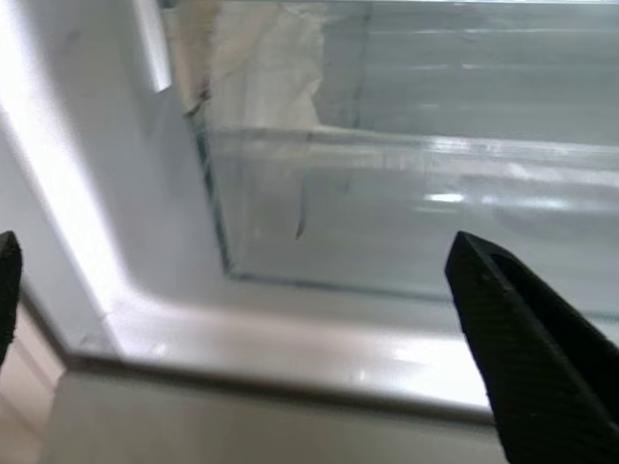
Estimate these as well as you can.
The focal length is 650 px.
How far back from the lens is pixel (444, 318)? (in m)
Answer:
Approximately 0.243 m.
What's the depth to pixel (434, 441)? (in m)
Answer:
The camera is 0.265 m from pixel (434, 441).
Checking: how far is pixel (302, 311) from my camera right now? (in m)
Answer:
I'd estimate 0.246 m.
